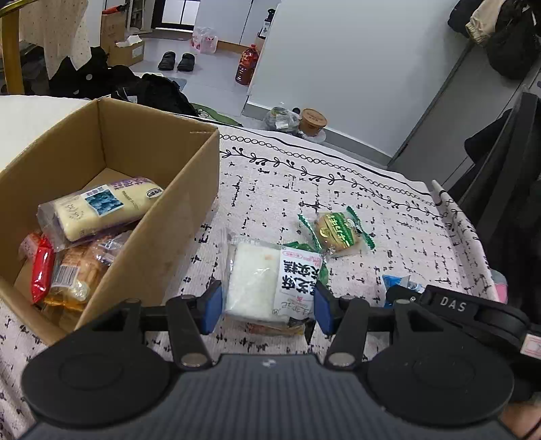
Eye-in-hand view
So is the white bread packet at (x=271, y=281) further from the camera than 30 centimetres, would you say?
No.

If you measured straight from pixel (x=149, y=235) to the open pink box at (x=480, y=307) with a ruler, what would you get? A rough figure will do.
I can't spot any open pink box.

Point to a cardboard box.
(x=176, y=217)

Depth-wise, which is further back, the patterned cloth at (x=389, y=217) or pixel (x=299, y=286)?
The patterned cloth at (x=389, y=217) is the more distant one.

